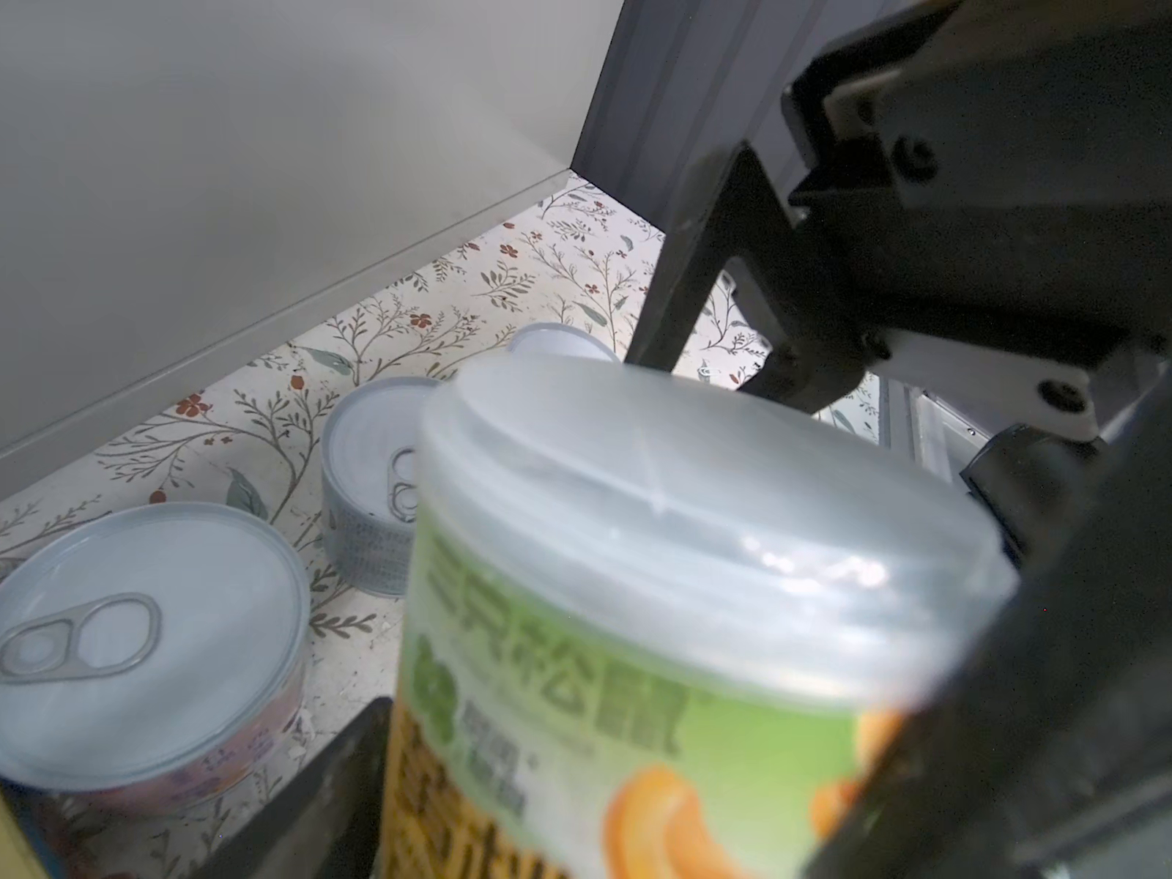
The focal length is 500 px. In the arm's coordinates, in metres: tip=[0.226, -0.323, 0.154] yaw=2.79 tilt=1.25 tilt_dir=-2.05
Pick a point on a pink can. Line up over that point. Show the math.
Pink can: pixel (128, 675)
Going straight down, the gripper lands at: (470, 837)
Offset right in the image ≈ -0.106 m
Offset up in the image ≈ 0.023 m
Image right, in the arm's axes = (cos(yaw), sin(yaw)) = (cos(2.79), sin(2.79)) = (-0.939, 0.344)
Image up, in the arm's axes = (-sin(yaw), cos(yaw)) = (-0.344, -0.939)
Move = offset right × image right + offset up × image up = -0.106 × (-0.939, 0.344) + 0.023 × (-0.344, -0.939) = (0.092, -0.058) m
Target = tip + move = (0.226, -0.323) + (0.092, -0.058) = (0.318, -0.381) m
Length of the move = √(0.092² + (-0.058)²) = 0.109 m
Lined up before moving (within 0.02 m)? 0.109 ≥ 0.02, so no
